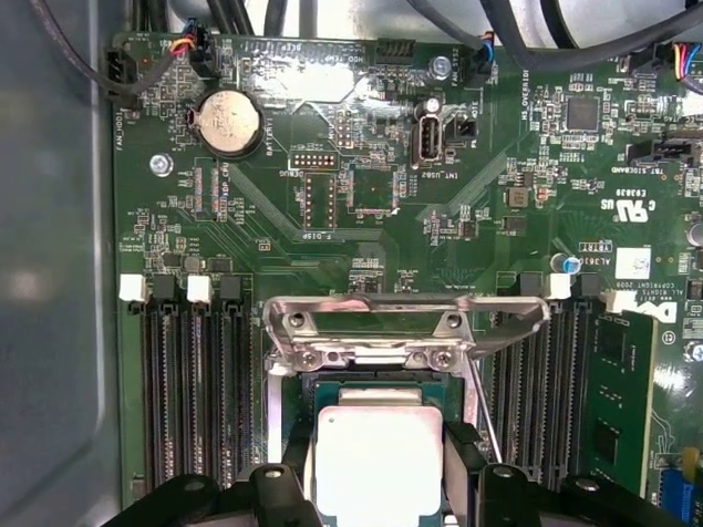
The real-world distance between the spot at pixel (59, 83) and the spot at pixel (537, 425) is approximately 192mm.
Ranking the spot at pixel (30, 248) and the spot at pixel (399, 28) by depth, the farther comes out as the spot at pixel (399, 28).
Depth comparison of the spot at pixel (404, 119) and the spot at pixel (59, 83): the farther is the spot at pixel (404, 119).
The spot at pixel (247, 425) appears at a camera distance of 156mm.
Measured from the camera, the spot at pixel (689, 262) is 163mm away.
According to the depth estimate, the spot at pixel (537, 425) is 159mm from the camera.
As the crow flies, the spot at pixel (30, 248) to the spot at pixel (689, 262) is 216mm.
